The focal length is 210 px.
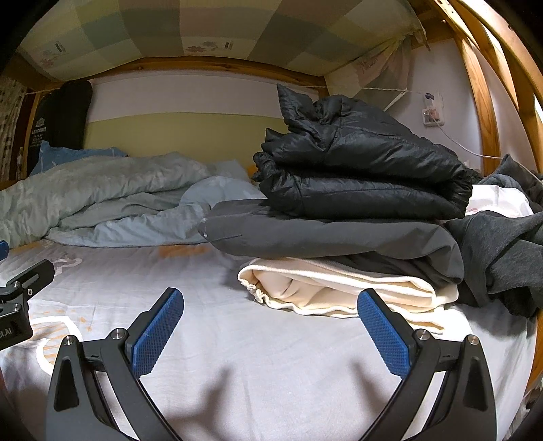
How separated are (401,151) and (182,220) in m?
0.520

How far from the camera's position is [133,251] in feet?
1.397

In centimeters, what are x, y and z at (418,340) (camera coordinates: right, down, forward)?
(5.9, 4.4, 5.8)

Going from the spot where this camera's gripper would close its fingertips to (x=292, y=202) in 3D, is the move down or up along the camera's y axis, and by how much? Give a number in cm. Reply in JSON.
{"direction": "up", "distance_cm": 6.4}

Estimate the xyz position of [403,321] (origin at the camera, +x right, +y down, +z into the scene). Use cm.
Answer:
(5.9, 4.1, 7.2)

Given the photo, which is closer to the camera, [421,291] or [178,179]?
[421,291]

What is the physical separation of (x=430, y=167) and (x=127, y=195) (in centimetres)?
78.9

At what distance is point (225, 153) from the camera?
1.069 meters

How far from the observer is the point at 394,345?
0.208 feet

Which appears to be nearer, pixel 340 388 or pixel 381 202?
pixel 340 388

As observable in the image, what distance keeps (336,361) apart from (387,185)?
0.576 ft

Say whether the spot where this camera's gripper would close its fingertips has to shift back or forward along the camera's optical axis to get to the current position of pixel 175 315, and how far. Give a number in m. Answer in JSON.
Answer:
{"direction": "back", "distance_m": 0.034}

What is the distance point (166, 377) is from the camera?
0.417 ft

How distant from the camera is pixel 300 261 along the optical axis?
0.236m

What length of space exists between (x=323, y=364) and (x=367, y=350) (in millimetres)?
47

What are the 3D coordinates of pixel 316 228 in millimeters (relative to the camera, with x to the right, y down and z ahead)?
(46, 0, 211)

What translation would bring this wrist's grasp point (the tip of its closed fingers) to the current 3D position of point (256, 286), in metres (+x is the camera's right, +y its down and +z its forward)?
(-0.019, 0.037, 0.129)

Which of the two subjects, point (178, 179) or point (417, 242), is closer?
point (417, 242)

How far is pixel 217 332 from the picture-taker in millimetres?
199

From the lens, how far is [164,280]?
0.309 meters

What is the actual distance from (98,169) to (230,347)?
2.693ft

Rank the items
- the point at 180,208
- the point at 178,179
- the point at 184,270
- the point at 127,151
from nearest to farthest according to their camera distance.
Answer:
the point at 184,270 → the point at 180,208 → the point at 178,179 → the point at 127,151

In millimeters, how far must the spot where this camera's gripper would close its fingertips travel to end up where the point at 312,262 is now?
111

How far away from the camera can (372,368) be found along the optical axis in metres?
0.137

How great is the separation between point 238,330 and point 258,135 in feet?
3.659

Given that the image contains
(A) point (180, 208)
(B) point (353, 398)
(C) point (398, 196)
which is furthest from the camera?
(A) point (180, 208)

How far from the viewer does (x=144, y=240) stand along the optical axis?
1.517 ft
